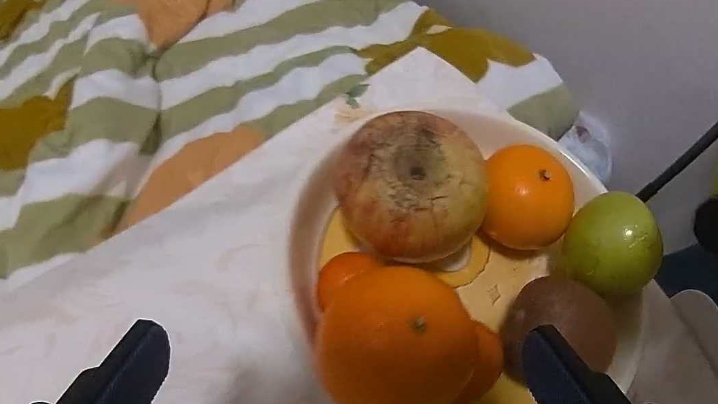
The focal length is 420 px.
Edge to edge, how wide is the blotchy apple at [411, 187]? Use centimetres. 6.8 cm
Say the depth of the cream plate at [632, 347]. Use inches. 6.6 in
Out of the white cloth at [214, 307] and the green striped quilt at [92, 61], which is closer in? the white cloth
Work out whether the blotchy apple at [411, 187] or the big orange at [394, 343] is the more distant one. the blotchy apple
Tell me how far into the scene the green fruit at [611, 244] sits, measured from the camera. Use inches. 6.6 in
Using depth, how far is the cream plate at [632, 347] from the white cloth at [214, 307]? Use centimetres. 21.3 cm
